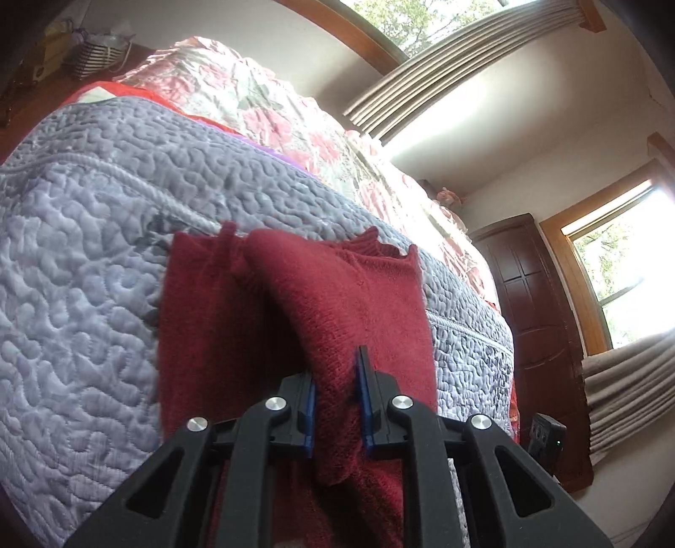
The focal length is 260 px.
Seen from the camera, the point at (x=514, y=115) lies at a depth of 1.200 meters.
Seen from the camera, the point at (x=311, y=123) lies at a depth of 0.874 meters.
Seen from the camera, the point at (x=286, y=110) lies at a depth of 0.791 meters.
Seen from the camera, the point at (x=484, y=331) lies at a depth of 0.491 meters.
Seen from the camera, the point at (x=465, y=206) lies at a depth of 1.889 meters.
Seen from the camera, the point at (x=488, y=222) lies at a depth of 1.681 meters.
